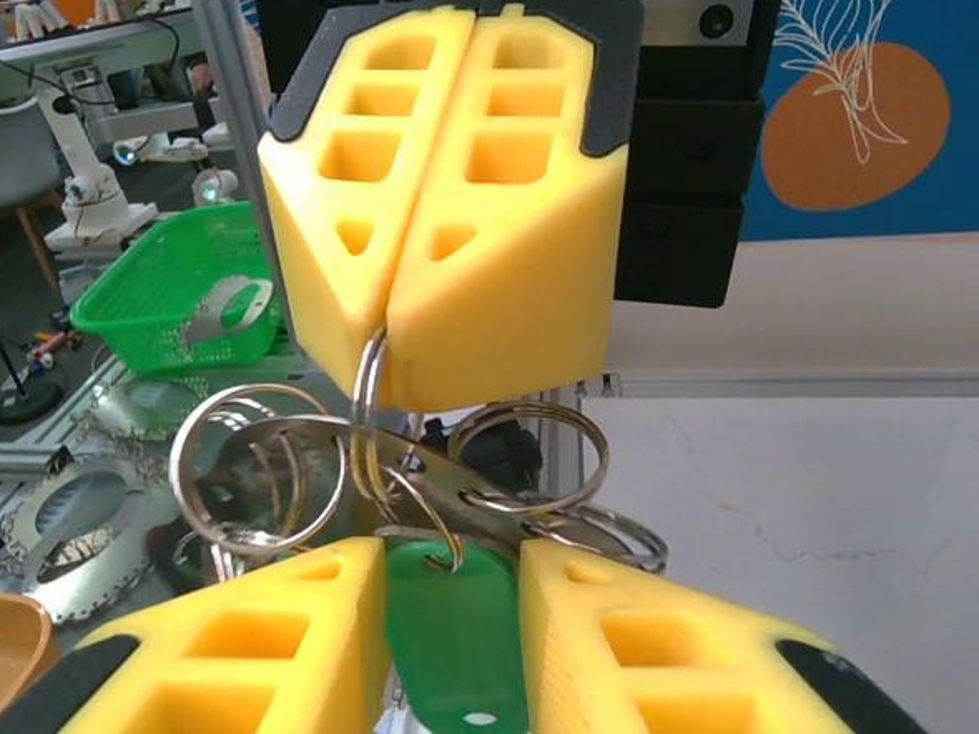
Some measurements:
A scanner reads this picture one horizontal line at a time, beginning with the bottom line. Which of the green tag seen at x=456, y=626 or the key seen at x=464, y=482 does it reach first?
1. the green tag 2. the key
1
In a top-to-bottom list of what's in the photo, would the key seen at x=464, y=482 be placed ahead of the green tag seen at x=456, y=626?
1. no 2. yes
2
